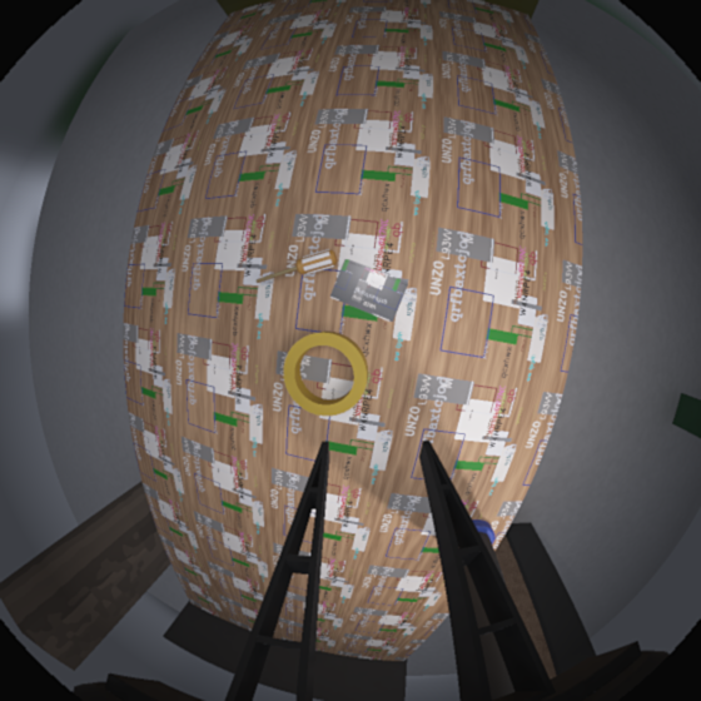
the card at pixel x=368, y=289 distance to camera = 34 cm
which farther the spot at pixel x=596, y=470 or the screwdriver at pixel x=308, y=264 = The spot at pixel x=596, y=470
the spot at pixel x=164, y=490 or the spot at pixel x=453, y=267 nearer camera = The spot at pixel x=453, y=267
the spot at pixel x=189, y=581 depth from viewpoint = 53 cm
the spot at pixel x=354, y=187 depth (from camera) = 32 cm
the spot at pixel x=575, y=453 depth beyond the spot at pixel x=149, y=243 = 72 cm
